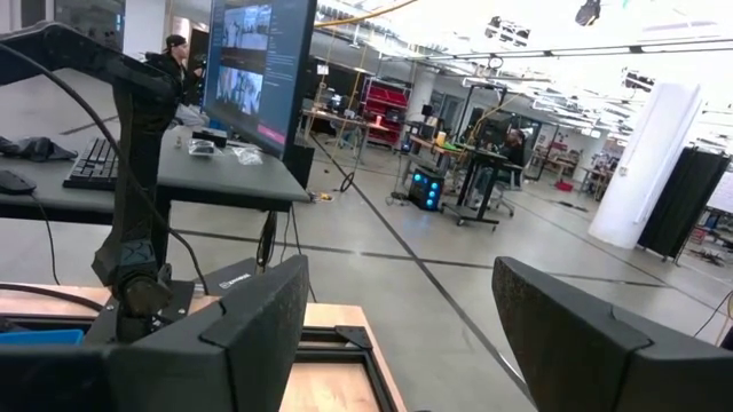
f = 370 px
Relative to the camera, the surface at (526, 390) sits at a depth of 2003 millimeters.
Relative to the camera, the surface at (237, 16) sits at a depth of 1007 millimeters.
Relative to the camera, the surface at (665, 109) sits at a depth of 4571 millimeters.
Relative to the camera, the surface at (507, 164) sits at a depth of 4476 millimeters.
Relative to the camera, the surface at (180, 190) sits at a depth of 886 millimeters.
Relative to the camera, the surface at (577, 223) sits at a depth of 5623 millimeters.
